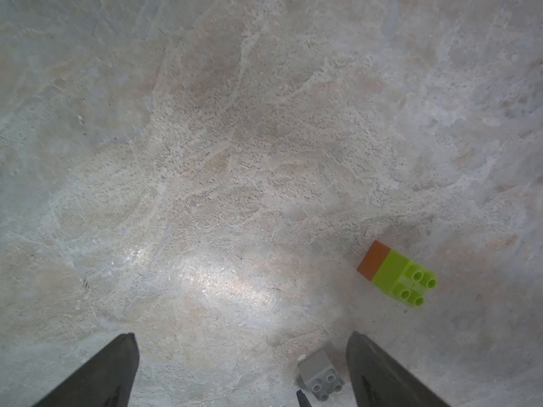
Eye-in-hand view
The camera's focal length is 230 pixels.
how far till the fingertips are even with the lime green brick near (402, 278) 7.5 cm
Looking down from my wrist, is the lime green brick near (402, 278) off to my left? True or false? false
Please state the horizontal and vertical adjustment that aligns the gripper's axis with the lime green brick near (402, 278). 12.5 cm right; 3.5 cm down
